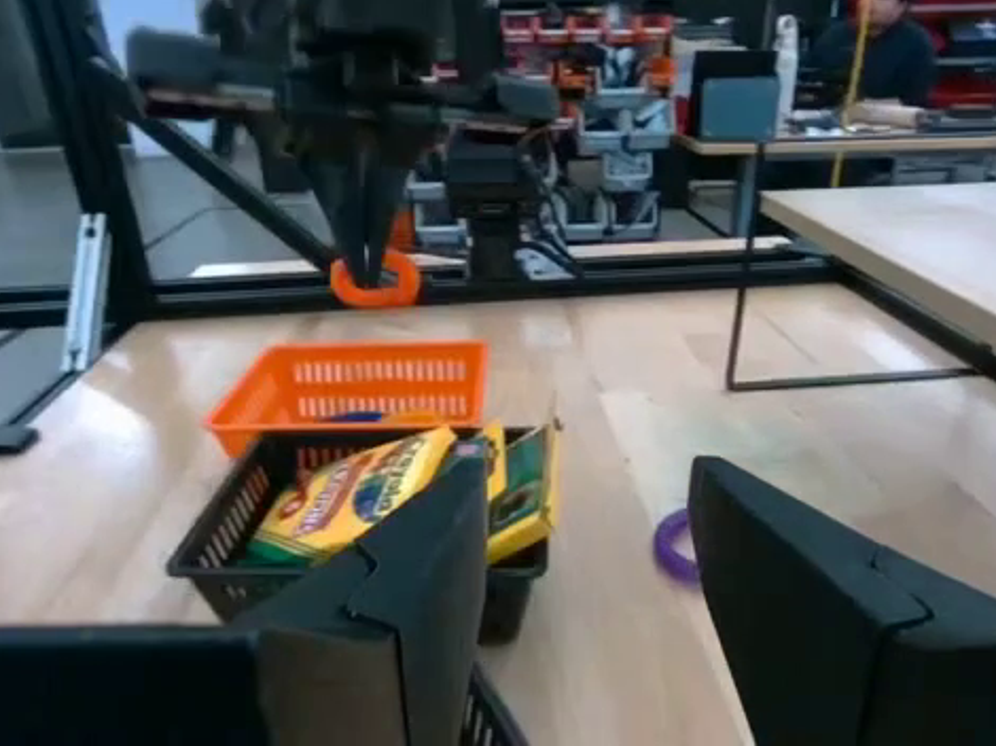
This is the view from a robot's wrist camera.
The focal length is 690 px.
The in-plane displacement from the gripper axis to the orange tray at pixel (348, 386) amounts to 13 centimeters left and 12 centimeters down.
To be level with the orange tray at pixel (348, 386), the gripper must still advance 34 centimeters.
